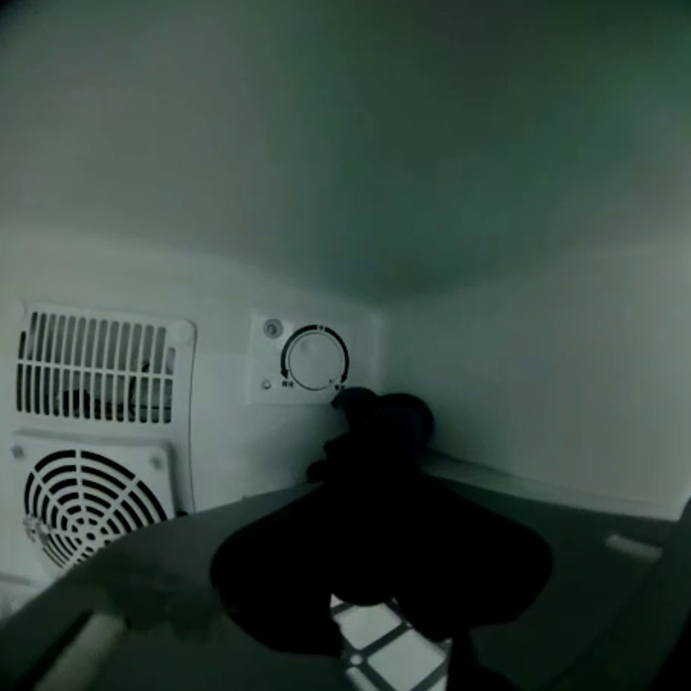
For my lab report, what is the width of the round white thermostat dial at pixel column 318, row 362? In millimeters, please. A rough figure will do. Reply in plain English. It measures about 36 millimeters.
